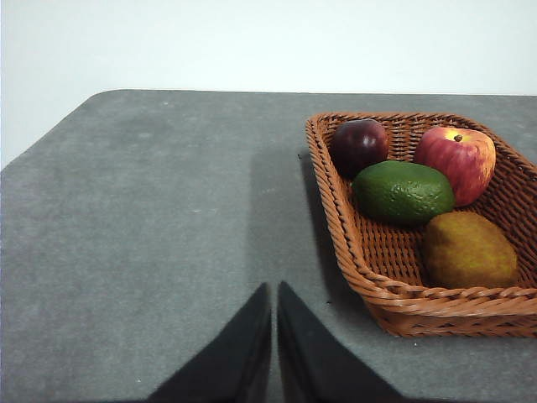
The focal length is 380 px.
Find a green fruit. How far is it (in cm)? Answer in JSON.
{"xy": [398, 192], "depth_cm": 31.8}
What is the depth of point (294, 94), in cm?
70.0
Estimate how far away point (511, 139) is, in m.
0.54
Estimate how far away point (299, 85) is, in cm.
69.3
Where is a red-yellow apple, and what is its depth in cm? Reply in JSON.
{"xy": [461, 153], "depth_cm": 33.5}
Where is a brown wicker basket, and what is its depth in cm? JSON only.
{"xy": [379, 262], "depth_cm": 30.2}
